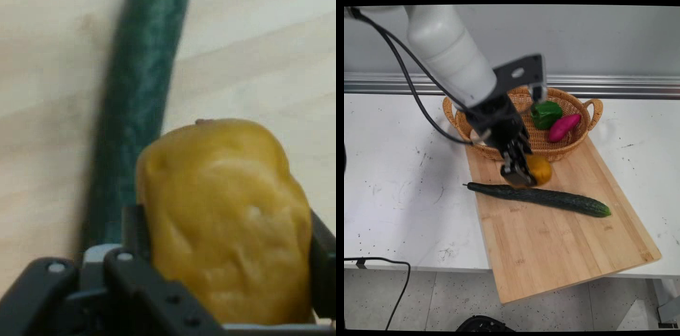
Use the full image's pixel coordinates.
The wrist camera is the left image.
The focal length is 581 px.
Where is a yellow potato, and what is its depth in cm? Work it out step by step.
Pixel: (226, 217)
Edges: (147, 222), (311, 222)
Size in pixels = 311 − 147 = 164 px
True size ≈ 4.2 cm
Distance from the camera = focal length × true size / size in pixels = 581 × 4.2 / 164 = 14.9 cm
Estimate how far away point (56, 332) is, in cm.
12.2
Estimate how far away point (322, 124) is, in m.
0.356
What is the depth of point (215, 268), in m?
0.142
